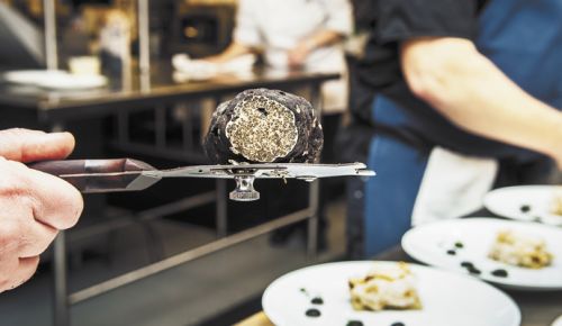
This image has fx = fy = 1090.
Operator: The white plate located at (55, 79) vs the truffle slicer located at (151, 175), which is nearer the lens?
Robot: the truffle slicer
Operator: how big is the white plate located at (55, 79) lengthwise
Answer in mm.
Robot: 247 millimeters
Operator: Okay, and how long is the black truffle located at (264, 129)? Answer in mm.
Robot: 62 millimeters
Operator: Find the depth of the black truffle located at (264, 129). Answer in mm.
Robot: 585 millimeters
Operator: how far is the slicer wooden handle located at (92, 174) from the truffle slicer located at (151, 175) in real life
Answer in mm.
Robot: 40 millimeters
